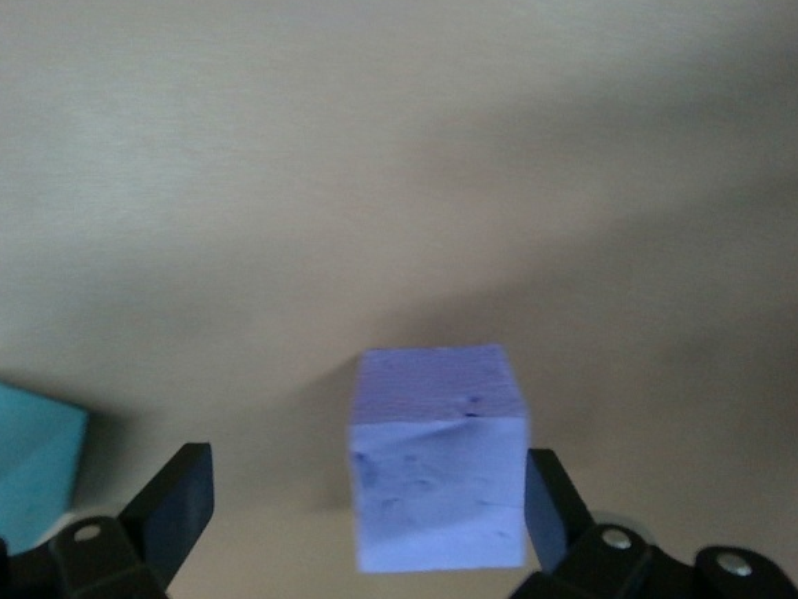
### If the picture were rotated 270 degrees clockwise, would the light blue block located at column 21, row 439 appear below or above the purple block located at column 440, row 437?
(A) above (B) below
(B)

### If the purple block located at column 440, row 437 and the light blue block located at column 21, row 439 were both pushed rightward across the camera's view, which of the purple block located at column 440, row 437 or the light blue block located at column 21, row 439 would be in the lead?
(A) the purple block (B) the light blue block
(A)

